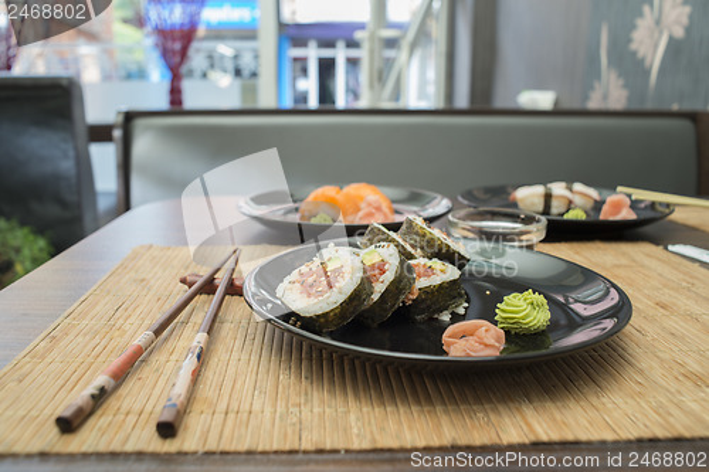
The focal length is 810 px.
The breadth of the wooden chopstick seen at (193, 362) is about 1 centimeter.
A grasp on the sushi roll seen at (328, 289) requires a jaw opening of about 5 centimeters.
Tip to tip, the soy sauce bowl seen at (498, 226) measures about 9 centimeters.
Of the wooden chopstick seen at (193, 362) and the soy sauce bowl seen at (498, 226), the lower depth value goes to the wooden chopstick.
